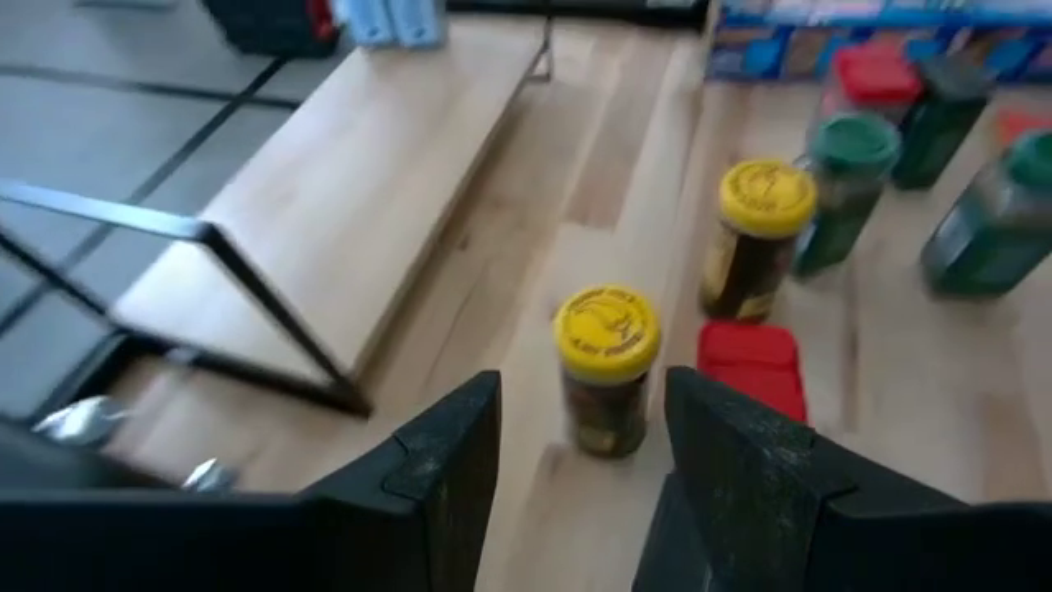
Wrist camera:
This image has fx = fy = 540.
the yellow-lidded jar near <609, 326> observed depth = 24.0 cm
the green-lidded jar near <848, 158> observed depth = 29.6 cm
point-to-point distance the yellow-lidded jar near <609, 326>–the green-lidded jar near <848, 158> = 17.8 cm
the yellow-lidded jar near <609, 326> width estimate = 3.8 cm
